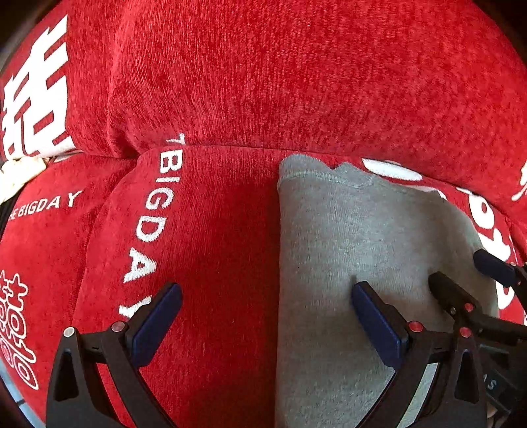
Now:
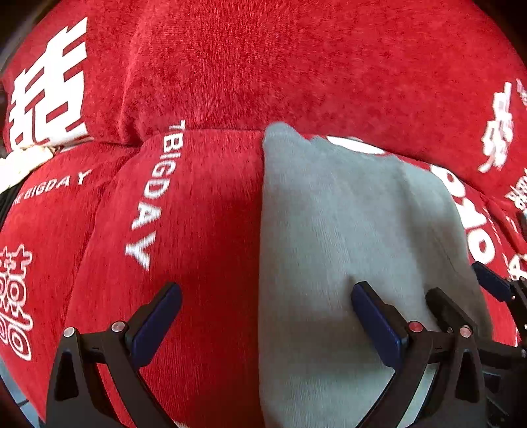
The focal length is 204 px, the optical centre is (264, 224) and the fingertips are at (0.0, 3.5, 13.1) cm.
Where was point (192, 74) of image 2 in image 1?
[188, 77]
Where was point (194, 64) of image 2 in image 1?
[190, 62]
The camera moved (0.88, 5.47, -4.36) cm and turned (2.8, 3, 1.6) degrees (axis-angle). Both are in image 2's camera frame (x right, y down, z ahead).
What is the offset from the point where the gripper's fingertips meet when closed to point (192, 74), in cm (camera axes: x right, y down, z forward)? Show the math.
Same point in image 1: (188, 77)
Lens distortion: too large to triangulate
Depth ~ 17.0 cm
Right of the camera ~ -8.0 cm
Down from the camera ~ -16.5 cm
Offset = (right, down, depth) - fingertips = (-8.0, -16.5, 17.0) - (0.0, 3.5, 13.1) = (-8.0, -20.0, 3.9) cm
Between the fingers? no
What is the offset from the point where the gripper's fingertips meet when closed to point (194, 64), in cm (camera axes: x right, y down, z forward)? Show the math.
Same point in image 1: (190, 62)
Lens distortion: too large to triangulate
Depth ~ 15.9 cm
Right of the camera ~ -7.5 cm
Down from the camera ~ -17.3 cm
Offset = (right, down, depth) - fingertips = (-7.5, -17.3, 15.9) - (0.0, 3.5, 13.1) = (-7.5, -20.8, 2.8) cm
Between the fingers? no
